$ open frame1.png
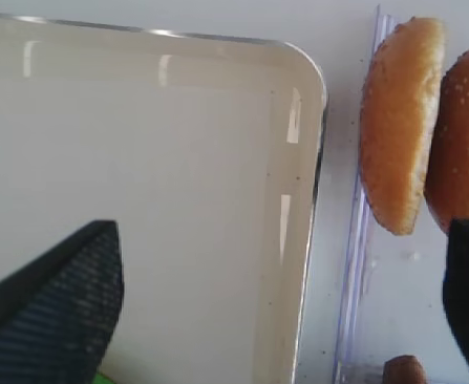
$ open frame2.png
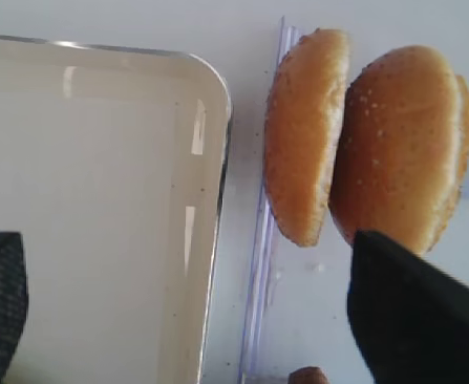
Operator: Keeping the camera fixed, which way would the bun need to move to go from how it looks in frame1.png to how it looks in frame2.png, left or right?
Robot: Left
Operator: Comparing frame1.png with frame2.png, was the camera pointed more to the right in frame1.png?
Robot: No
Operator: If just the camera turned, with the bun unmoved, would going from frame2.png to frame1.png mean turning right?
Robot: No
